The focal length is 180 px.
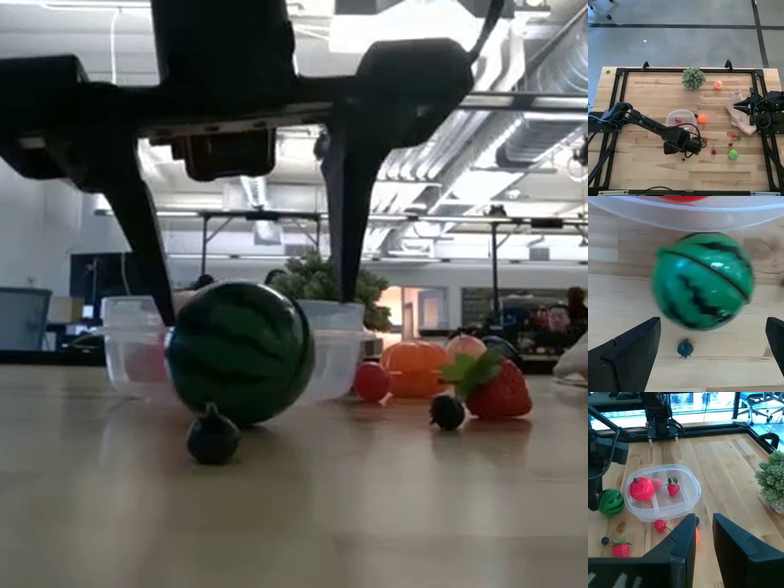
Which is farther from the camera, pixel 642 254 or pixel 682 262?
pixel 642 254

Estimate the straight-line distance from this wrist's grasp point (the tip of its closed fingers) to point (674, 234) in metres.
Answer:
0.074

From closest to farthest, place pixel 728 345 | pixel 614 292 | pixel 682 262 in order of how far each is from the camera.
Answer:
pixel 682 262 < pixel 614 292 < pixel 728 345

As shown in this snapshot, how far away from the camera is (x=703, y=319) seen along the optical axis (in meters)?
0.101

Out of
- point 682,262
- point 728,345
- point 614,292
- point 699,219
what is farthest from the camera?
point 728,345

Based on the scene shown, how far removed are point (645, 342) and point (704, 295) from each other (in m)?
0.037

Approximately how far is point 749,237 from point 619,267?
0.341ft

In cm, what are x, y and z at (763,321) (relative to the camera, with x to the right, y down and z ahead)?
(7.6, 2.7, 16.8)

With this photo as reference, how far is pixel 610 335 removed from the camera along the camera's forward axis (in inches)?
6.38

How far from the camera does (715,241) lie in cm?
9.7

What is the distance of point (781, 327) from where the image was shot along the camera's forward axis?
8.7 centimetres

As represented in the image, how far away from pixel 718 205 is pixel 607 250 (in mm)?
86

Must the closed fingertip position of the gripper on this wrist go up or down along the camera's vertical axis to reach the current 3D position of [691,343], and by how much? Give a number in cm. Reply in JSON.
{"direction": "down", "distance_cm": 2.8}

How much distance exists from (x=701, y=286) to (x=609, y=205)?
0.084 meters

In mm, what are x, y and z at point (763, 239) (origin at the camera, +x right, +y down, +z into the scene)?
(63, -45, 138)

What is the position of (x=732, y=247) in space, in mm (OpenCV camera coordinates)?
(26, -26, 98)

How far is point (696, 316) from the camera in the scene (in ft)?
0.328

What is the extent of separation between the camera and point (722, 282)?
0.093 metres

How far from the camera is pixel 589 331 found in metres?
0.160

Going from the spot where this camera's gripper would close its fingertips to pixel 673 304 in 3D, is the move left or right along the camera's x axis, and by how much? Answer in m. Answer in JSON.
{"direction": "left", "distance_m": 0.026}

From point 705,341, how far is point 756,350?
5.8 centimetres

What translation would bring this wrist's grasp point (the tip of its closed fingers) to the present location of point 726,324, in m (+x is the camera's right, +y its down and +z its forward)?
(0.019, 0.009, 0.058)

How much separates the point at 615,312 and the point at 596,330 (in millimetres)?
26

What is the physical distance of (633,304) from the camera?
0.499 feet

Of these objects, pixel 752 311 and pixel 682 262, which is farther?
pixel 752 311

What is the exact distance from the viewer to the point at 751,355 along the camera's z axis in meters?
0.183

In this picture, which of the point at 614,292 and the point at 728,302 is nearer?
the point at 728,302
